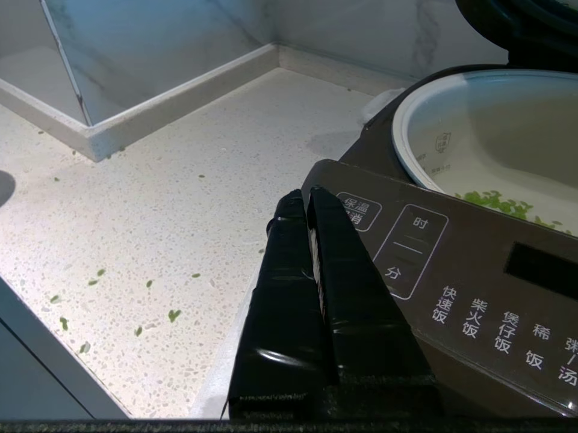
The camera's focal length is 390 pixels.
> is the point at (x=15, y=49) further away than 30 centimetres from cam
Yes
> is the point at (x=191, y=287) further away than 89 centimetres from cam
No
> is the point at (x=546, y=384) further away than 5 centimetres from cam
Yes
